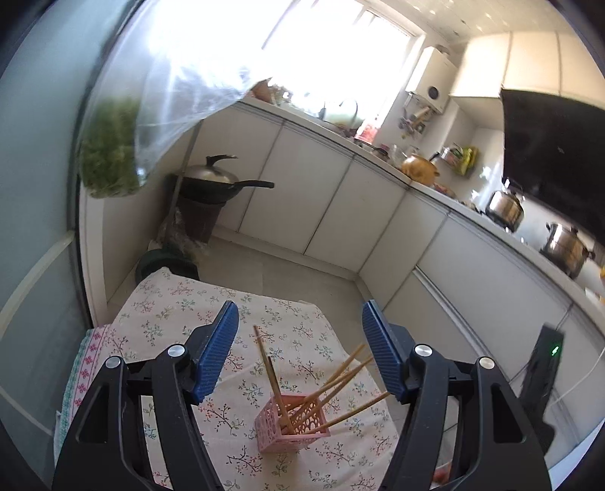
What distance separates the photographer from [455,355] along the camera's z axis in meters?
0.675

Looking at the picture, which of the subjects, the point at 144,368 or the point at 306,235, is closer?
the point at 144,368

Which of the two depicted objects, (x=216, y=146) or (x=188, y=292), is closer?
(x=188, y=292)

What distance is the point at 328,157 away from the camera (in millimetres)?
1122

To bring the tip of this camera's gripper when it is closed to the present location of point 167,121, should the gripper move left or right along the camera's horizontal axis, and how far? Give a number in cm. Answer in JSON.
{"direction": "left", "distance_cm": 12.3}

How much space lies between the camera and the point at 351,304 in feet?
4.233

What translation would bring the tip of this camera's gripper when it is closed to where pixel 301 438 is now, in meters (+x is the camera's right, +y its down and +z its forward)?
(-0.002, 0.212, 0.095)

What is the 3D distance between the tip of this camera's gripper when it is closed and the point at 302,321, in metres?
0.474

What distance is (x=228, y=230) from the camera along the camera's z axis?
1238mm

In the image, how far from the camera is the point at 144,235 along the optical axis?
2.580 ft

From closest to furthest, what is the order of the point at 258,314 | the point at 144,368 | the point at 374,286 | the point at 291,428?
the point at 144,368, the point at 291,428, the point at 258,314, the point at 374,286

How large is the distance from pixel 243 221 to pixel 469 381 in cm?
124.0

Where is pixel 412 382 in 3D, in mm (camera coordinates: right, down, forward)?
(39, 48, 66)

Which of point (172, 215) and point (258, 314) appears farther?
point (172, 215)

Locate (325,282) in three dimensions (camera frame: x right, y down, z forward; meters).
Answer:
(0.138, 0.213, 1.384)

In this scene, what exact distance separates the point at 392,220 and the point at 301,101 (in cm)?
106.1

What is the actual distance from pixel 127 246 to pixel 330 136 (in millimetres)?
1025

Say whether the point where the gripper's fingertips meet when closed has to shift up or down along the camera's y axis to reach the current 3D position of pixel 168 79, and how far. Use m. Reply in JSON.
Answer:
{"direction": "up", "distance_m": 0.192}

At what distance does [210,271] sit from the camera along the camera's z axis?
0.999 meters

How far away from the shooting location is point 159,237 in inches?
32.85

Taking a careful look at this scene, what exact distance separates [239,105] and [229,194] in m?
0.464

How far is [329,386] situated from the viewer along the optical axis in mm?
285

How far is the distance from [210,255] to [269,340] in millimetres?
750

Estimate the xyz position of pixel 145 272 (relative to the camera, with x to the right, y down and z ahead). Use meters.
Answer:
(-0.581, 0.093, 0.718)

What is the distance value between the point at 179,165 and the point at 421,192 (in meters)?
1.249

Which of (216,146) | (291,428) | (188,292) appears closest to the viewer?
(291,428)

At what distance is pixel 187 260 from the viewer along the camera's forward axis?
0.838 m
